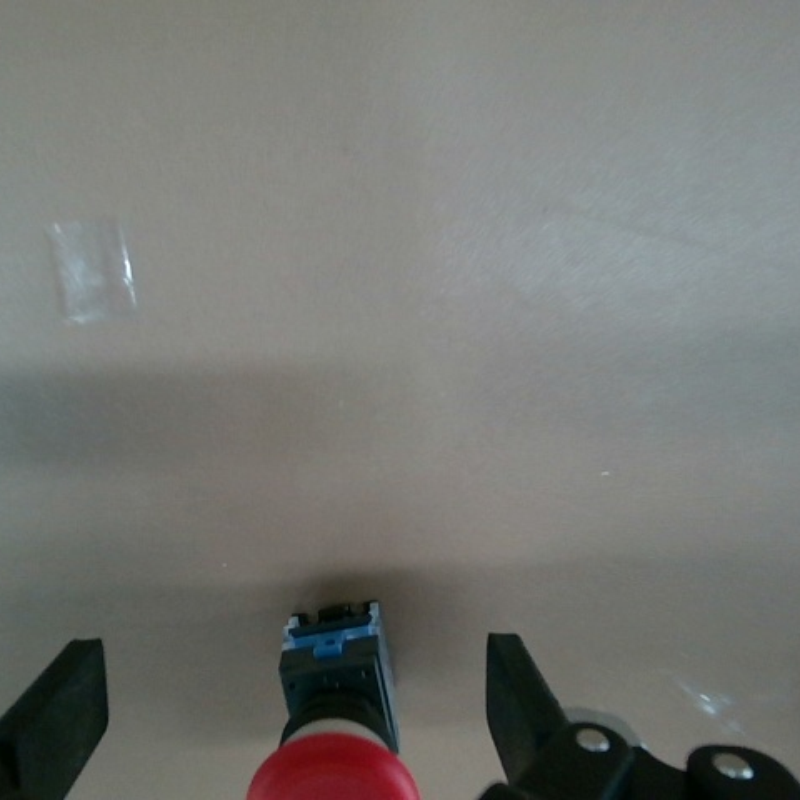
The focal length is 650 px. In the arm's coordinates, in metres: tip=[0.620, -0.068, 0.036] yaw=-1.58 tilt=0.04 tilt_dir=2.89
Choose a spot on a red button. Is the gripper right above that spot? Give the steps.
Red button: at (325, 765)
Spot straight below the gripper: (309, 582)
Error right in the picture ~ 0.007 m
Error up in the picture ~ -0.010 m
Picture right, in the arm's axes = (cos(yaw), sin(yaw)) = (cos(-1.58), sin(-1.58)) = (-0.009, -1.000)
Picture up, in the arm's axes = (-sin(yaw), cos(yaw)) = (1.000, -0.009)
Move = error right * picture right + error up * picture up = 0.007 * (-0.009, -1.000) + (-0.010) * (1.000, -0.009) = (-0.010, -0.007) m
Target = tip + move = (0.620, -0.068) + (-0.010, -0.007) = (0.610, -0.075) m
Length of the move = sqrt((-0.010)**2 + (-0.007)**2) = 0.012 m
Lined up (within 0.02 m)? 0.012 < 0.02, so yes
